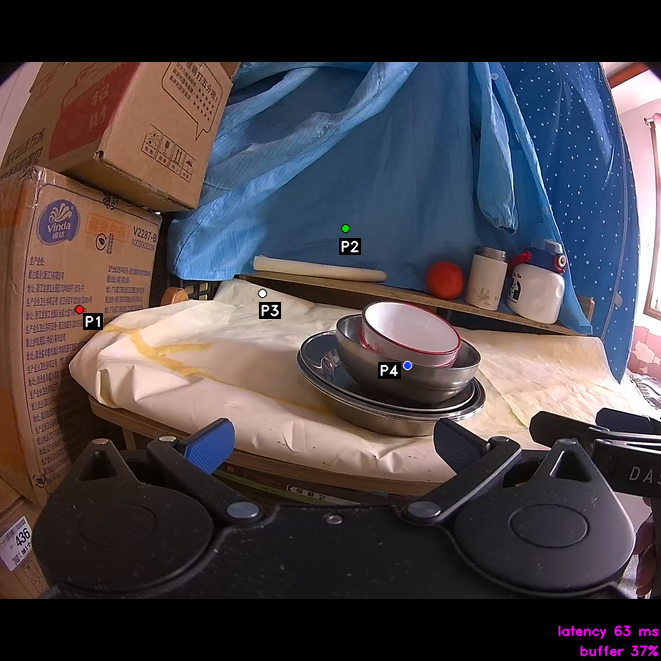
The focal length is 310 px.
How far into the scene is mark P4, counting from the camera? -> 21.1 cm.
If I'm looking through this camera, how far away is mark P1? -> 20.1 cm.
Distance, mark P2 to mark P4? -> 40.5 cm.
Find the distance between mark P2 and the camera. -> 54.3 cm.
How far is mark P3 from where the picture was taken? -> 52.0 cm.
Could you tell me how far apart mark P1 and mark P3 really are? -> 33.9 cm.
